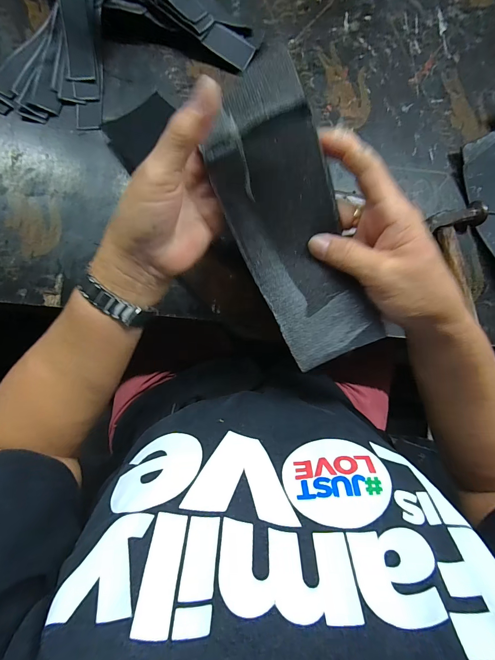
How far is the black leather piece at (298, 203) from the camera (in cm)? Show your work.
Endpoints: (239, 77), (334, 359)
Physical size ~ 21.8 cm
Size in the image = sqrt((334 - 239)**2 + (359 - 77)**2) = 298 px
Focal length ~ 320 px
Distance = focal length * physical size / size in the image = 320 * 21.8 / 298 = 23.4 cm
